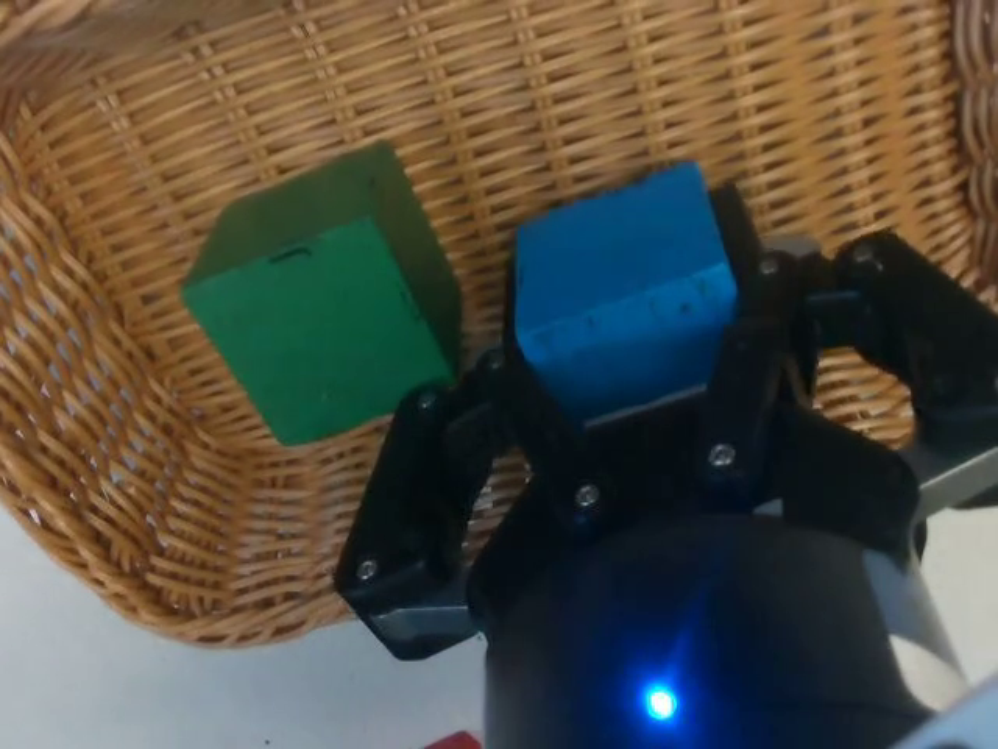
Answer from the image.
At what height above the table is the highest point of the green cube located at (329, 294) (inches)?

Approx. 2.7 inches.

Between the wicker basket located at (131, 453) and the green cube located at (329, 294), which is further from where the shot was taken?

The wicker basket.

